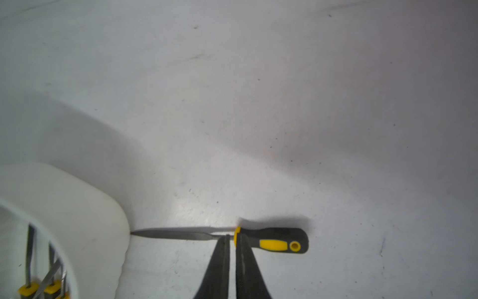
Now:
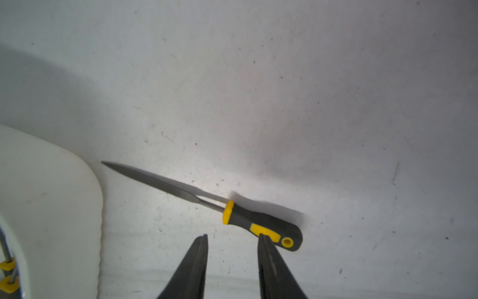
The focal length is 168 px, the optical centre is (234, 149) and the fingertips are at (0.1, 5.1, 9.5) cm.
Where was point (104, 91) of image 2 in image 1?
[147, 151]
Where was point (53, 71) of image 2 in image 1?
[108, 131]
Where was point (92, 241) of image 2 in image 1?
[114, 278]
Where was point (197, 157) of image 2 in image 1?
[217, 213]
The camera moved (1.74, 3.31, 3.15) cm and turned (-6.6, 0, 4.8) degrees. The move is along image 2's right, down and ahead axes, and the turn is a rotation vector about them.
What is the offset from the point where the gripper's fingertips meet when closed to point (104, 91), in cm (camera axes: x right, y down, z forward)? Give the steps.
In image 1: (147, 151)
Lens distortion: small
Corrected for the turn = (147, 151) rotated by (6.6, 0, -4.8) degrees = (146, 139)
Disparity in y = 139 - 91 = 48 px
Pixels from centre = 139 - 149 = -10 px
Depth = (focal length * move down - pixels from centre * move ahead) / disparity = (168 * 3.31 - (-10) * 3.15) / 48 = (556.08 - (-31.5)) / 48 = 587.58 / 48 = 12.2 cm
Right of the camera: about -9.4 cm
Down from the camera: about -4.0 cm
From the fingertips = (right, down, depth) - fingertips = (-9.4, -4.0, 12.2) - (0.1, 5.1, 9.5) = (-9.5, -9.1, 2.7) cm
Would the fingertips close on that exact spot? no
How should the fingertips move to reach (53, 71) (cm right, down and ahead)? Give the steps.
In image 1: (108, 131)
Lens distortion: small
Corrected for the turn = (108, 131) rotated by (6.6, 0, -4.8) degrees = (104, 122)
Disparity in x = 104 - 53 = 51 px
Pixels from centre = 104 - 234 = -130 px
Depth = (focal length * move right - pixels from centre * move ahead) / disparity = (168 * 1.74 - (-130) * 3.15) / 51 = (292.32 - (-409.5)) / 51 = 701.82 / 51 = 13.8 cm
Right of the camera: about -14.9 cm
Down from the camera: about -6.0 cm
From the fingertips = (right, down, depth) - fingertips = (-14.9, -6.0, 13.8) - (0.1, 5.1, 9.5) = (-15.0, -11.1, 4.3) cm
Would the fingertips close on that exact spot? no
